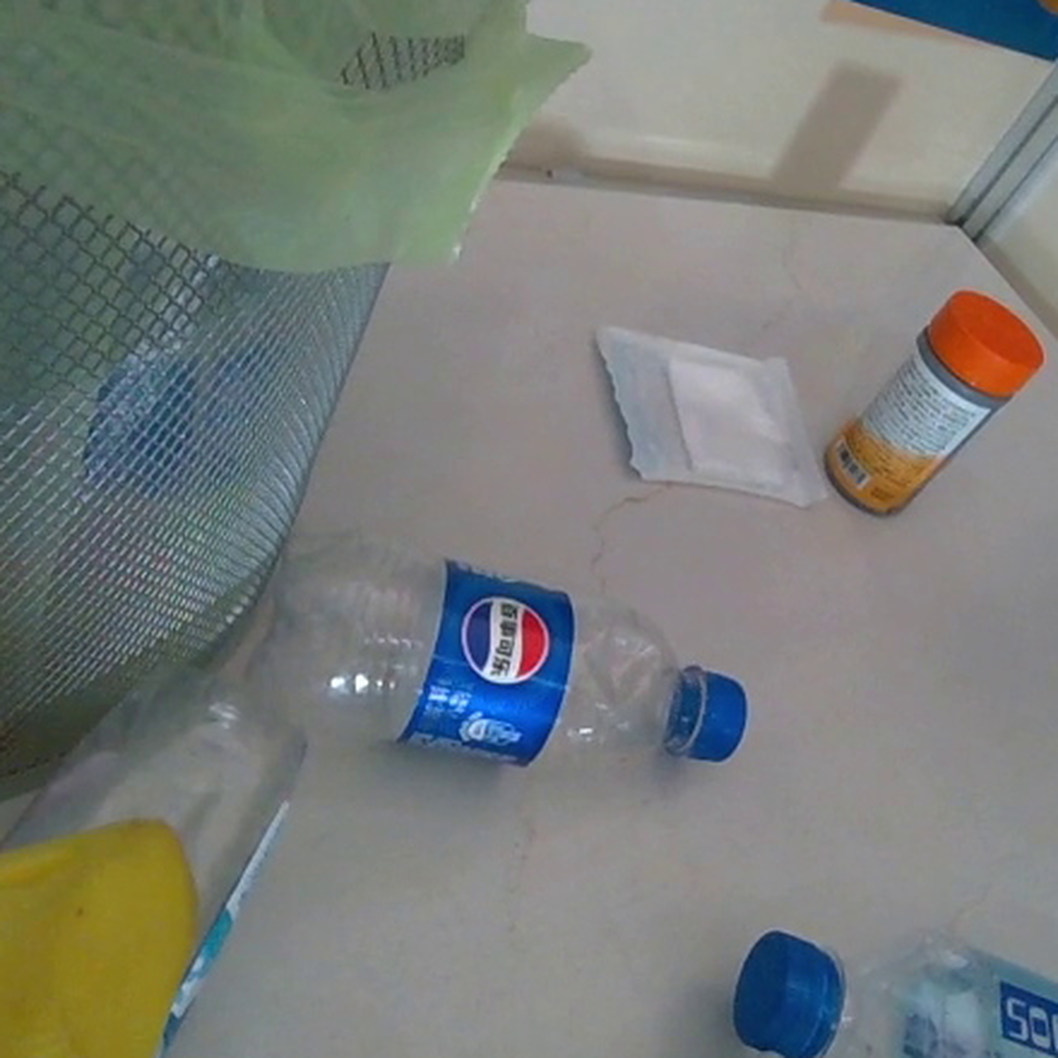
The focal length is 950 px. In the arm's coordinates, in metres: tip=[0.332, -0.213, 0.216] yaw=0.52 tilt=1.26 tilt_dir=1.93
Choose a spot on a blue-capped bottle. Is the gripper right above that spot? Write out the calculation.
Blue-capped bottle: at (465, 660)
Where the gripper would land: below the image
Error right in the image ≈ 0.005 m
Error up in the image ≈ 0.119 m
Image right, in the arm's axes = (cos(yaw), sin(yaw)) = (cos(0.52), sin(0.52)) = (0.868, 0.497)
Image up, in the arm's axes = (-sin(yaw), cos(yaw)) = (-0.497, 0.868)
Move = error right × image right + error up × image up = 0.005 × (0.868, 0.497) + 0.119 × (-0.497, 0.868) = (-0.055, 0.106) m
New position = tip + move = (0.332, -0.213) + (-0.055, 0.106) = (0.277, -0.107) m
Length of the move = √((-0.055)² + 0.106²) = 0.119 m
Lined up (within 0.02 m)? 0.119 ≥ 0.02, so no
